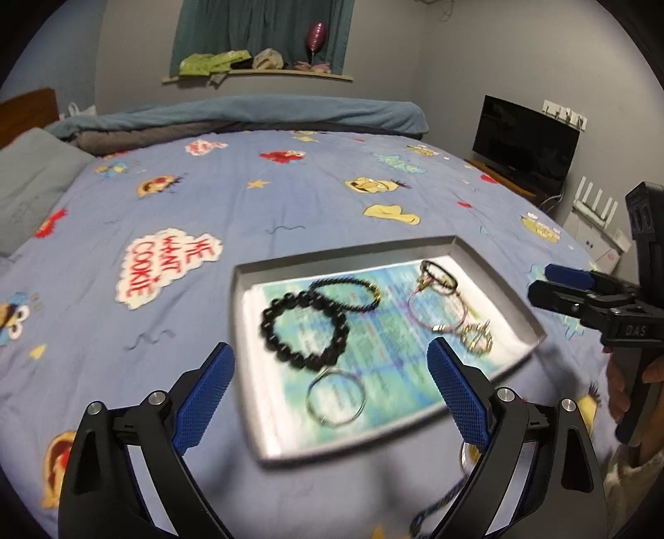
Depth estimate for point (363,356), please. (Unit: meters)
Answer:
0.217 m, roughly.
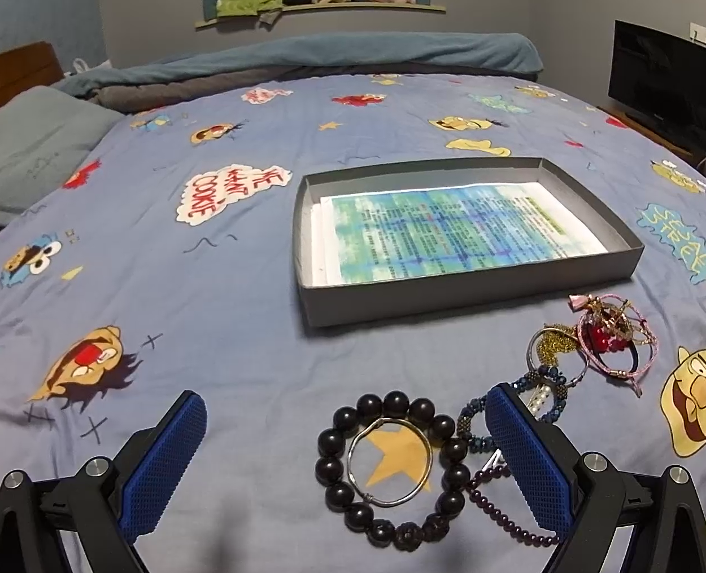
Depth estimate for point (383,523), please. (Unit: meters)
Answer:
0.141 m, roughly.
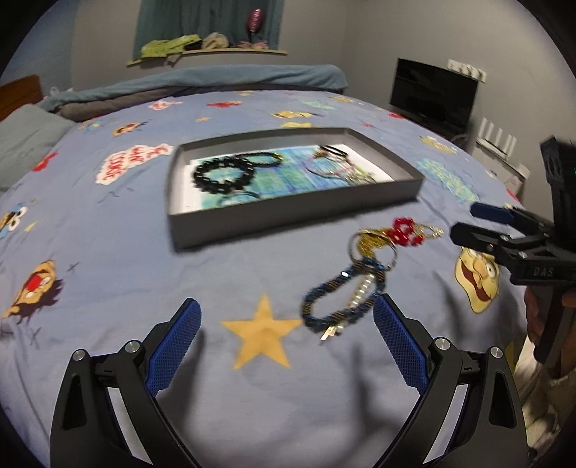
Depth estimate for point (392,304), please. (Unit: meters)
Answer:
0.096 m, roughly.
